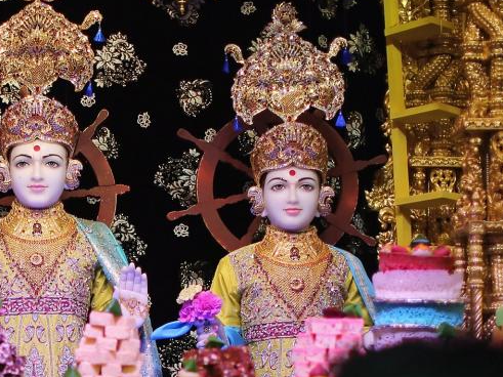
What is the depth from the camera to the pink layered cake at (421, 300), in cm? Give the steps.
Edges: (417, 240), (417, 338)
Physical size parallel to the image plane ≈ 30.5 cm
Size in pixels = 338 - 240 = 98 px
Focal length ≈ 1920 px
Depth = focal length · physical size / size in pixels = 1920 · 30.5 / 98 = 597.6 cm
